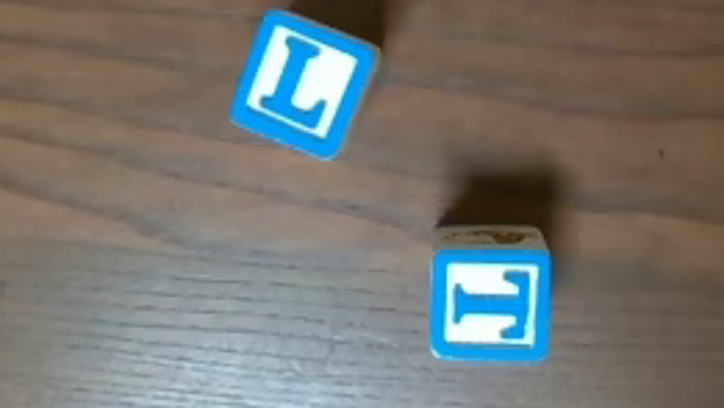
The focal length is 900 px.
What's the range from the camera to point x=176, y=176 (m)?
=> 0.273
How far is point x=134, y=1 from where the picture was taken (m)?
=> 0.264
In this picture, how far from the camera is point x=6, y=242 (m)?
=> 0.281
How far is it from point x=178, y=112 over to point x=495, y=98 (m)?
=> 0.092
